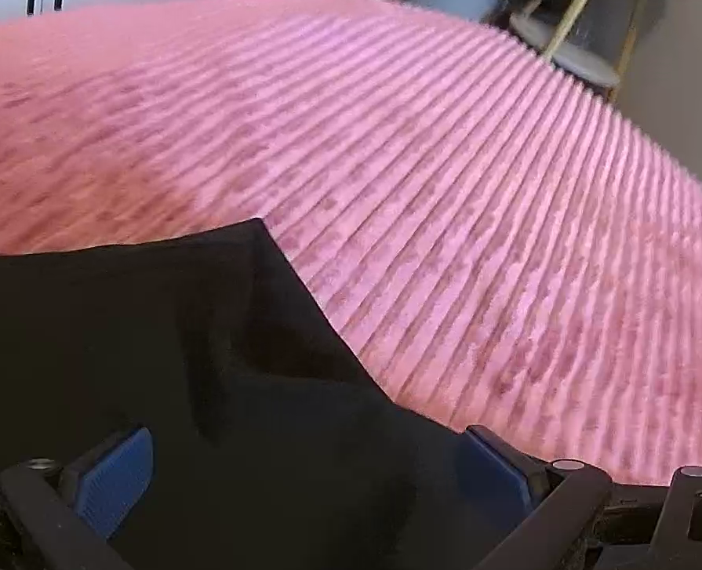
Which one is more in the foreground, the spot at pixel (383, 221) or the spot at pixel (480, 10)? The closer one is the spot at pixel (383, 221).
Range to the spot at pixel (503, 378) (cm)? The spot at pixel (503, 378) sits about 26.9 cm away.
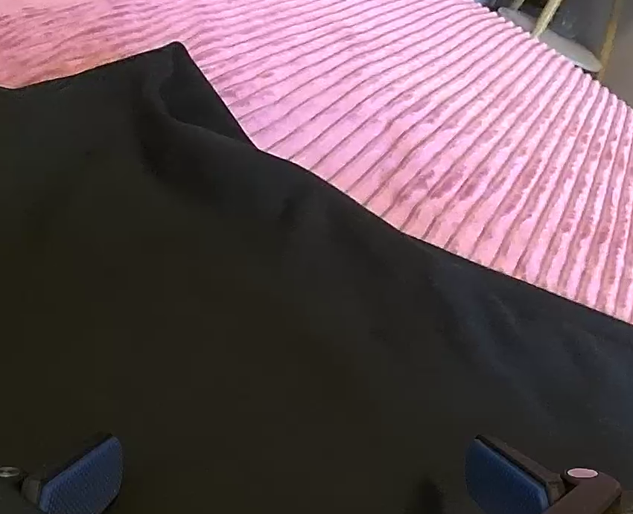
Which one is more in the foreground, the spot at pixel (518, 410) or the spot at pixel (281, 77)? The closer one is the spot at pixel (518, 410).
Range to the spot at pixel (621, 299) (cm)? The spot at pixel (621, 299) sits about 30.0 cm away.
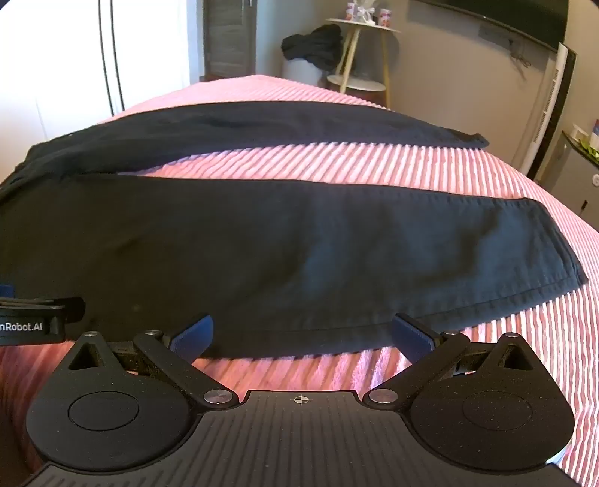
Which one is more in the foreground, the spot at pixel (300, 55) or the spot at pixel (333, 384)? The closer one is the spot at pixel (333, 384).
Range to the spot at pixel (104, 230) (cm)? The spot at pixel (104, 230) sits about 23.3 cm away.
